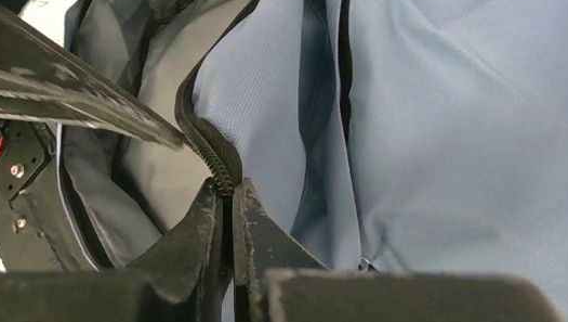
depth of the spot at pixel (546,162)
25.6 centimetres
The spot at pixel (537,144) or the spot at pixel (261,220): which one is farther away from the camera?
the spot at pixel (537,144)
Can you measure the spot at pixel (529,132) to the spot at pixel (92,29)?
26.4 centimetres
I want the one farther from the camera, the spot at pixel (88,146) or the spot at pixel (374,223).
the spot at pixel (88,146)
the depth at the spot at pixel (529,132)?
25.8 centimetres
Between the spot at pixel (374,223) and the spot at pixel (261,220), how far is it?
17.6 centimetres
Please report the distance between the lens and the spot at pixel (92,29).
29.0 centimetres
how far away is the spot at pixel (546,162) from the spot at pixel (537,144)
1.0 centimetres
